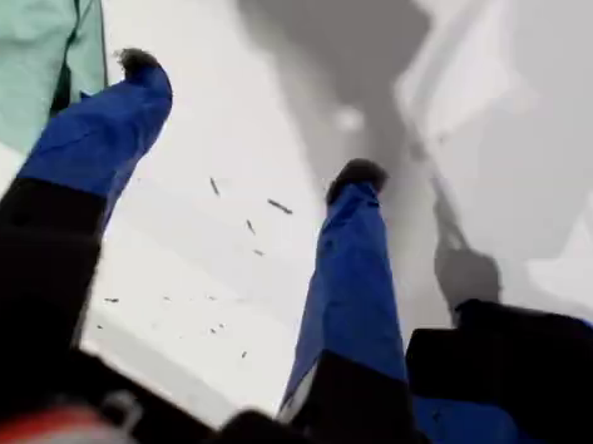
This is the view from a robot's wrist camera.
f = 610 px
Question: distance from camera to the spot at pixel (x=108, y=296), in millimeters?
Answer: Around 390 mm.

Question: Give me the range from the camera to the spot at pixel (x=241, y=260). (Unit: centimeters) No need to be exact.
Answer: The depth is 33 cm.

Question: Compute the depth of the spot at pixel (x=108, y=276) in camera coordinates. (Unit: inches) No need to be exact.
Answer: The camera is 15 in from the spot at pixel (x=108, y=276).

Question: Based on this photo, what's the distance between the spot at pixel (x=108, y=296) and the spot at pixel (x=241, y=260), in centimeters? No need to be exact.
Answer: Just about 11 cm.

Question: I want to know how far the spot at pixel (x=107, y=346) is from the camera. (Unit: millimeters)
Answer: 416 mm, roughly.

